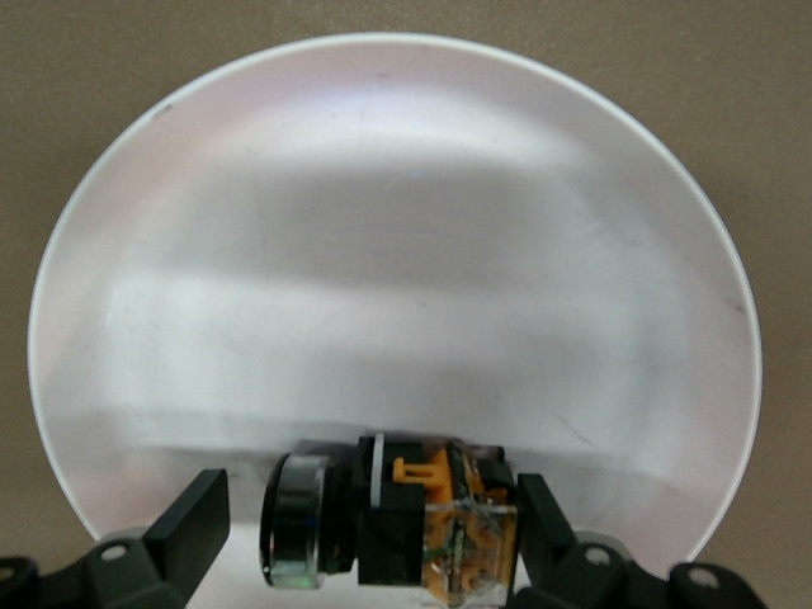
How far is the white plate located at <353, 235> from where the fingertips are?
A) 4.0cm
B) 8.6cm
B)
